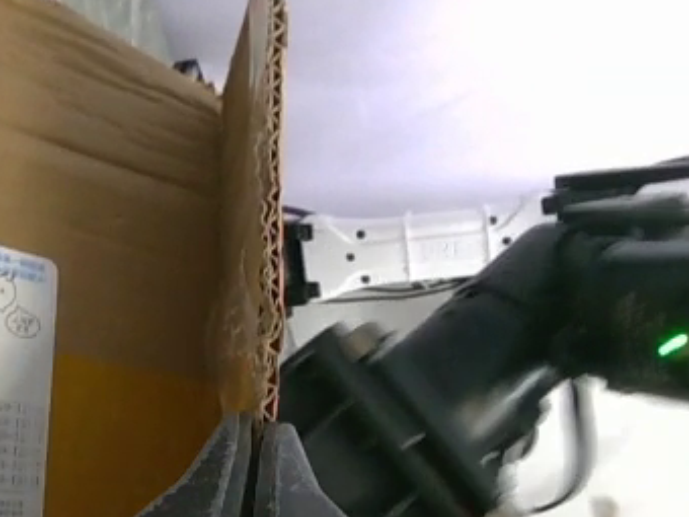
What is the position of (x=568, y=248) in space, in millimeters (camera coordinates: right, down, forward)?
(91, -3, 332)

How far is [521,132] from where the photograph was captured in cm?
93.2

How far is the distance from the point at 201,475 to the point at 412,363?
0.594 feet

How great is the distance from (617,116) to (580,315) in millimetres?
661

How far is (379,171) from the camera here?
97.6 cm

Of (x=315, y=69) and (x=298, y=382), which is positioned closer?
(x=298, y=382)

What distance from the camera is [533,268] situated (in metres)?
0.328

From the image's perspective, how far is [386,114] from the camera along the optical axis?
920 millimetres

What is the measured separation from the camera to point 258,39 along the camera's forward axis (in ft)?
0.653

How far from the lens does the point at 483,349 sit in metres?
0.303

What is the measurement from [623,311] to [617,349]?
0.046 feet

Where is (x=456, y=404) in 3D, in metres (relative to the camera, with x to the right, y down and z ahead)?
(0.041, 0.053, 0.287)

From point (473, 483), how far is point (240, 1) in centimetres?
67.7

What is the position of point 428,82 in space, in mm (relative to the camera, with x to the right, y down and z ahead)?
(89, -188, 889)

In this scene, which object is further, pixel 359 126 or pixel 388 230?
pixel 359 126

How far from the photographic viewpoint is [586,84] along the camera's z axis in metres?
0.884

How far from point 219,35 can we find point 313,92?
118 millimetres

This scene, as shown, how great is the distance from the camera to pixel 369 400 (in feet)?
0.869

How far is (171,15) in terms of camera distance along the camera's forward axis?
0.839 meters

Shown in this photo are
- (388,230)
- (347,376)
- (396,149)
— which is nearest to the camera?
(347,376)

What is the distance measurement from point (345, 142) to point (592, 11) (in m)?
0.294

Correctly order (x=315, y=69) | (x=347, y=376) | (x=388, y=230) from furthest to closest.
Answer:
(x=315, y=69)
(x=388, y=230)
(x=347, y=376)
